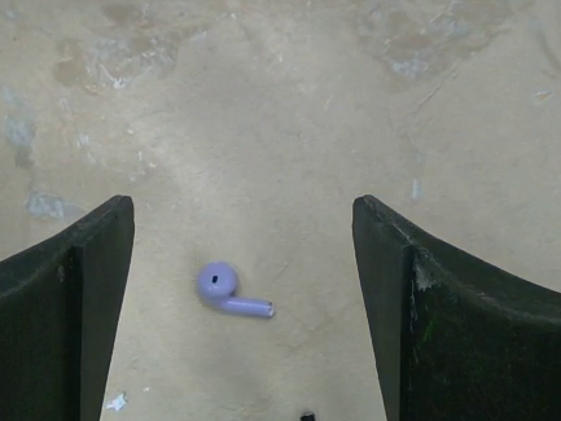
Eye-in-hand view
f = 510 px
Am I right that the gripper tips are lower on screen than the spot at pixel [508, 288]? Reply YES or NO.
NO
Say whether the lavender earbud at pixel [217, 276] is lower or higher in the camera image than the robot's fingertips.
lower
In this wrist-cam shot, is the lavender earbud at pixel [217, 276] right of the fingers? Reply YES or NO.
NO
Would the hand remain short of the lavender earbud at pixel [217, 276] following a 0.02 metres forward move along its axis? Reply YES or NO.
NO
